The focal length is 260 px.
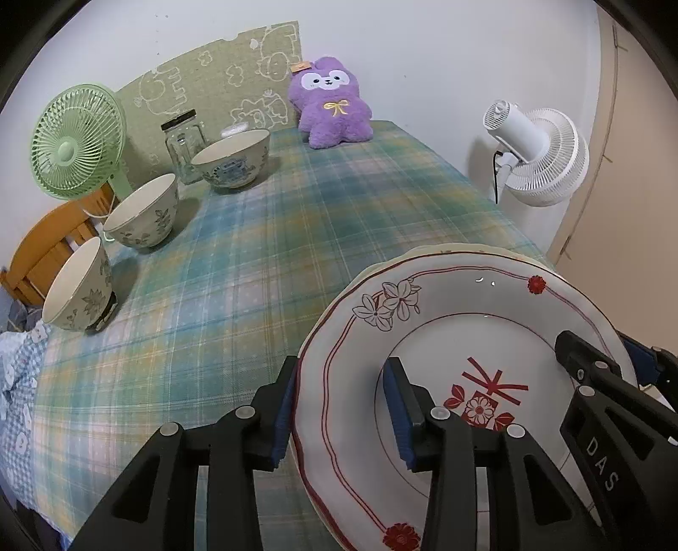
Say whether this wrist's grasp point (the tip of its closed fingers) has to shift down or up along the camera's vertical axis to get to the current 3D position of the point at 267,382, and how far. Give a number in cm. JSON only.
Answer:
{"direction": "down", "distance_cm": 2.4}

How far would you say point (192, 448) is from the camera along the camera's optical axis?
0.061 metres

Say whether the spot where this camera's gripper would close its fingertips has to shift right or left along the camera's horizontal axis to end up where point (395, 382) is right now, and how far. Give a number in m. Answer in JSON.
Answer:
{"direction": "right", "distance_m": 0.021}

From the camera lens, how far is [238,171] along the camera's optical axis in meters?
0.301

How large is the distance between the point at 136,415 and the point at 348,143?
1.651ft

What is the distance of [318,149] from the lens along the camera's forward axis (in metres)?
0.415

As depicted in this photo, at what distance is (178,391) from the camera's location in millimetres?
164

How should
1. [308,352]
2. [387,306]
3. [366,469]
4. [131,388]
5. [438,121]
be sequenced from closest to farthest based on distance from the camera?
[366,469], [308,352], [387,306], [131,388], [438,121]

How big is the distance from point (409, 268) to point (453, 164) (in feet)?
2.253

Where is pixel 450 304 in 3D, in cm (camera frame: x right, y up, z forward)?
(6.4, -0.5, 14.6)

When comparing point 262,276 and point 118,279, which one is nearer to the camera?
point 262,276

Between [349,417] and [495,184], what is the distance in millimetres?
660

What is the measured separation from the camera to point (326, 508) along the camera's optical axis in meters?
0.068

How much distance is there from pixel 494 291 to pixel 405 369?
7.3 cm

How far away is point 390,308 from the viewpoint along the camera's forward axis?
13.9cm

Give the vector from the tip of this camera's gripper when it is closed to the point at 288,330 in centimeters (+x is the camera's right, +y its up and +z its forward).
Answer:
(-3.9, 0.9, 5.9)

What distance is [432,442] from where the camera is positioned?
0.066m

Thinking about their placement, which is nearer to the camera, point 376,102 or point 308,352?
point 308,352

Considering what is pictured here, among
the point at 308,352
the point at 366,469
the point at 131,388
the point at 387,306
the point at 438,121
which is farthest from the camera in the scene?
the point at 438,121

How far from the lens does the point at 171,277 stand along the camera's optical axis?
0.245 metres

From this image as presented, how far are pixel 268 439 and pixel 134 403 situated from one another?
0.185m

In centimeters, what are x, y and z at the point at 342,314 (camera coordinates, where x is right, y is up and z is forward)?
(0.0, -0.9, 12.9)

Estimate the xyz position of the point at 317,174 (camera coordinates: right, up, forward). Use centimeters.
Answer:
(-3.5, 17.2, 34.2)

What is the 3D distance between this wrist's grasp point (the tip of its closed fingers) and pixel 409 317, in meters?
0.046

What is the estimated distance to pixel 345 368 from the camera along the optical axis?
11.5 cm

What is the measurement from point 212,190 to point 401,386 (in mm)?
417

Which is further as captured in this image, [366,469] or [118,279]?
[118,279]
